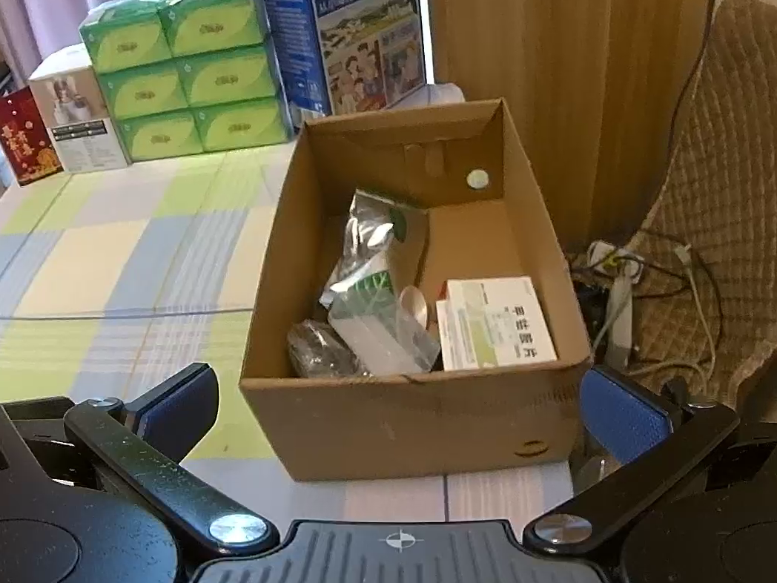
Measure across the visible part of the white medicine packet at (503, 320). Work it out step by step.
True size: about 8.4 cm
Opposite edges: (438, 327), (543, 317)
Apparent size = sqrt((543 - 438)^2 + (327 - 317)^2) = 105 px
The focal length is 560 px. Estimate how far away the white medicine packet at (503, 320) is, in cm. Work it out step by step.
Distance = focal length * true size / apparent size = 560 * 8.4 / 105 = 44.8 cm
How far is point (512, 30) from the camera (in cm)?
84.3
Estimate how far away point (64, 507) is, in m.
0.05
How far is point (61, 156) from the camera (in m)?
0.79
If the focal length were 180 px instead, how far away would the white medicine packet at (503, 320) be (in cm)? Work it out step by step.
Distance = focal length * true size / apparent size = 180 * 8.4 / 105 = 14.4 cm
